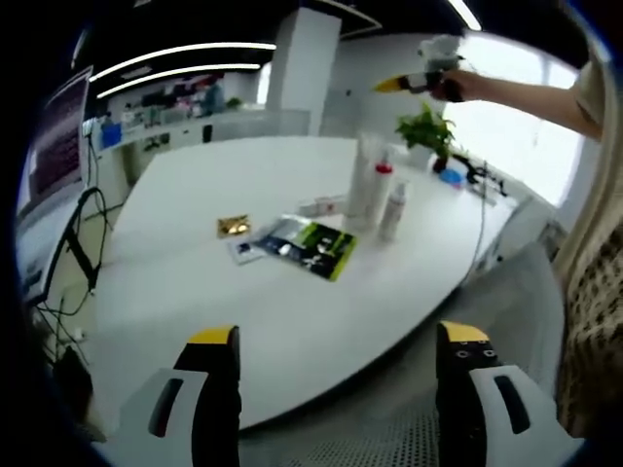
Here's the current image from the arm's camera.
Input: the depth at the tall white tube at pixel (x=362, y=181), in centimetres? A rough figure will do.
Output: 34 centimetres
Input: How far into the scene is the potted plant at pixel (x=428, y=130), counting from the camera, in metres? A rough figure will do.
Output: 0.92 metres
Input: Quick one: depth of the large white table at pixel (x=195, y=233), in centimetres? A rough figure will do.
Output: 32 centimetres
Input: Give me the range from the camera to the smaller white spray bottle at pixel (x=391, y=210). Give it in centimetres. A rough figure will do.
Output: 36 centimetres
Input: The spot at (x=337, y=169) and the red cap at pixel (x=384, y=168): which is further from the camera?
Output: the spot at (x=337, y=169)
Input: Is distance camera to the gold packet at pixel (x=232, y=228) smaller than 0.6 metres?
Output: yes
